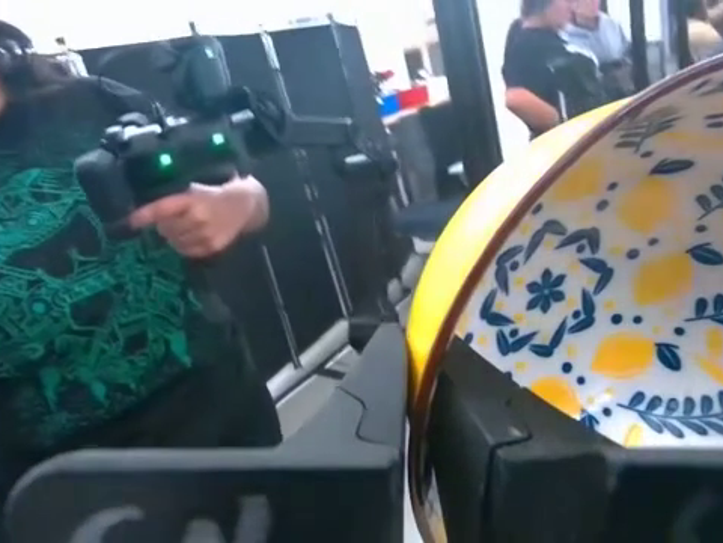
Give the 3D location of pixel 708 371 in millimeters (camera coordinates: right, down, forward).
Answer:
(102, 30, 141)

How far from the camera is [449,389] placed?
0.252 feet

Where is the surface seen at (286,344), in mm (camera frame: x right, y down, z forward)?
(-386, 377, 2517)

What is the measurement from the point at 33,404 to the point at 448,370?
0.618 m

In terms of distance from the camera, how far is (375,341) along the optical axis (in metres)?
0.091

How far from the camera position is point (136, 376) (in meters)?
0.587

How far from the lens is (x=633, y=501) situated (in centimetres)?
3.5

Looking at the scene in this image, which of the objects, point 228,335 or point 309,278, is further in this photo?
point 309,278

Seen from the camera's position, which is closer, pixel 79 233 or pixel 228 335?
pixel 79 233

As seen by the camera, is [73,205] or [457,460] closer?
[457,460]

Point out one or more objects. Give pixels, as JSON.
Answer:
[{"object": "black controller", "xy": [175, 159]}]

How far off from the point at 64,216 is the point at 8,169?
0.250 feet

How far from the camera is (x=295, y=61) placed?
2.084 metres

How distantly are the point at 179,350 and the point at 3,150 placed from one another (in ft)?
0.983

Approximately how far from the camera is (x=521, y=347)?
0.456 feet

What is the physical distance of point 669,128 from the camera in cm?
11.0

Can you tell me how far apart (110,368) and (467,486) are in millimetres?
597

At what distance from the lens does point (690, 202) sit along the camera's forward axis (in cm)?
12.9
